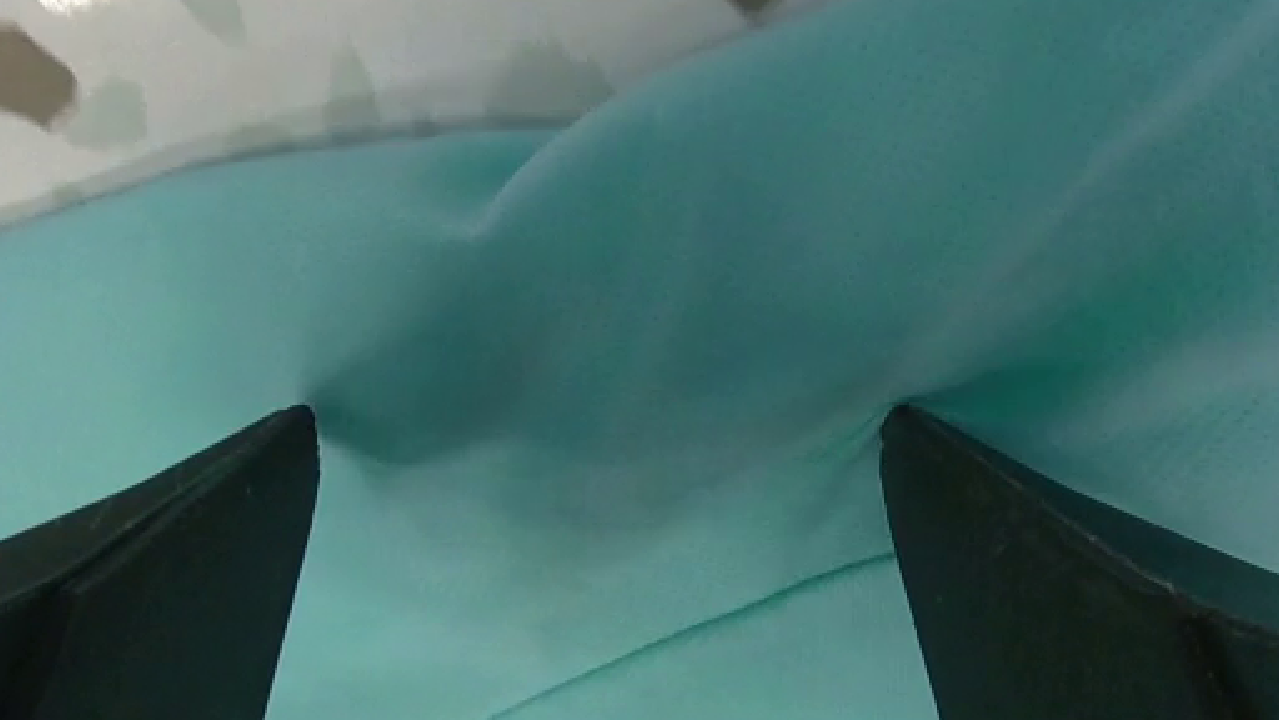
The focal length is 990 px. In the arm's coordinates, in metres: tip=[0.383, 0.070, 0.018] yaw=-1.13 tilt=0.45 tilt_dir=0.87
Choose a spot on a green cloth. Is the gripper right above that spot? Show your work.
Green cloth: at (638, 328)
Where the gripper would land: (603, 420)
Error right in the image ≈ 0.006 m
Error up in the image ≈ 0.017 m
Image right, in the arm's axes = (cos(yaw), sin(yaw)) = (cos(-1.13), sin(-1.13)) = (0.427, -0.904)
Image up, in the arm's axes = (-sin(yaw), cos(yaw)) = (0.904, 0.427)
Move = error right × image right + error up × image up = 0.006 × (0.427, -0.904) + 0.017 × (0.904, 0.427) = (0.018, 0.002) m
New position = tip + move = (0.383, 0.070) + (0.018, 0.002) = (0.401, 0.072) m
Length of the move = √(0.018² + 0.002²) = 0.018 m
Lined up (within 0.02 m)? 0.018 < 0.02, so yes
